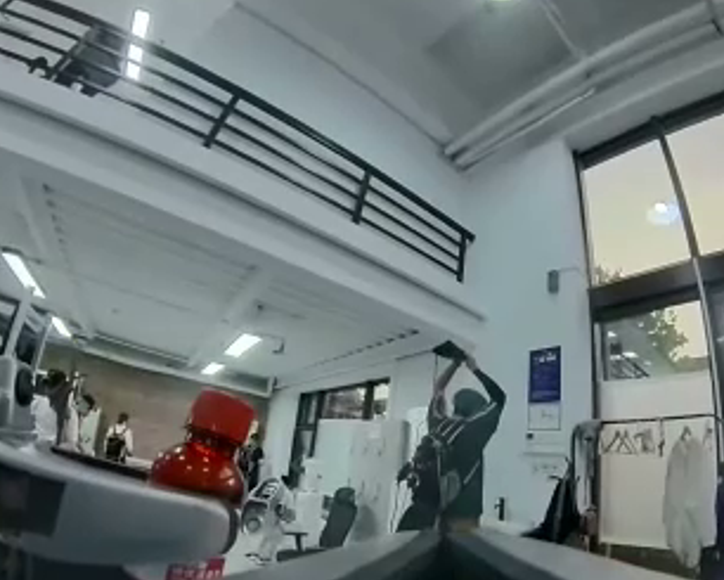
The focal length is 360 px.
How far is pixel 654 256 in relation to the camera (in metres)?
2.292

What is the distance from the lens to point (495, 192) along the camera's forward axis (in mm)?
3912

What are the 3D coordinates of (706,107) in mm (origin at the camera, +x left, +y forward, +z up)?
(-3058, 2285, 1917)

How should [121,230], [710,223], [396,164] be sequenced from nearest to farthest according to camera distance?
[710,223], [121,230], [396,164]

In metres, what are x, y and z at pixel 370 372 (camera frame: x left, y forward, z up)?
(-0.093, 4.720, -1.104)

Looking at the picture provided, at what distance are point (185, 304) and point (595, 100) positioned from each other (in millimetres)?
4911

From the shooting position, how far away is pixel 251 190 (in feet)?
7.804

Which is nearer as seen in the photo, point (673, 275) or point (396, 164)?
point (673, 275)

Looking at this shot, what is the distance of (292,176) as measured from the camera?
9.699ft

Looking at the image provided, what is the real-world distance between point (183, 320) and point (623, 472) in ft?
16.125

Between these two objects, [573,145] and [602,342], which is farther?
[573,145]

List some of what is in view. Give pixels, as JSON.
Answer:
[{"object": "bottle", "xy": [214, 441]}]

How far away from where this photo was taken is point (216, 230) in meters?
2.271

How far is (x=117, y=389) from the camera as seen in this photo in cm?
531.2

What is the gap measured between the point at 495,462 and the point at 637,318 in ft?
5.457

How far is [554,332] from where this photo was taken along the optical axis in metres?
2.575

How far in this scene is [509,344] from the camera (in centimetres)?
289.9

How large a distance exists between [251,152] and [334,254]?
105.3 centimetres
